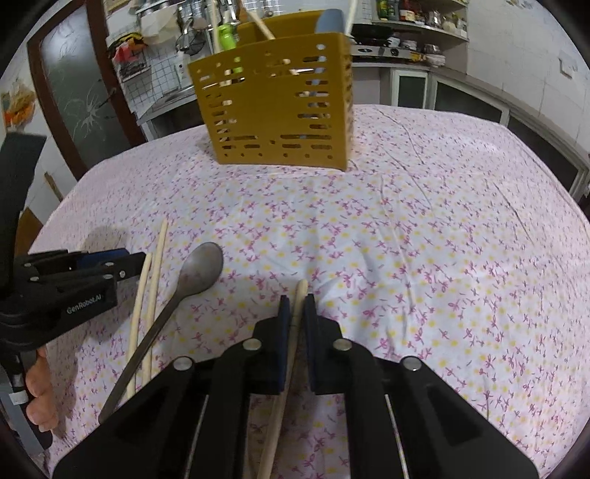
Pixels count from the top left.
### what depth is the spot at pixel [422, 194] at
Use a full sentence.
The spot at pixel [422, 194] has a depth from the camera of 17.1 cm.

### distance the spot at pixel [264, 129] and the spot at pixel [121, 240]
Use a full sentence.
Going straight from the spot at pixel [264, 129] to the spot at pixel [121, 240] covers 18.8 cm.

### Please compute the straight-line distance between the spot at pixel [292, 395] and the spot at pixel [479, 187]. Use a full sentence.
The distance from the spot at pixel [292, 395] to the spot at pixel [479, 187] is 24.1 cm.

### Of the two, the spot at pixel [414, 244] and the spot at pixel [479, 187], which is closest to the camera? Use a full sentence.
Comparing the spot at pixel [414, 244] and the spot at pixel [479, 187], the smaller distance from the camera belongs to the spot at pixel [414, 244].

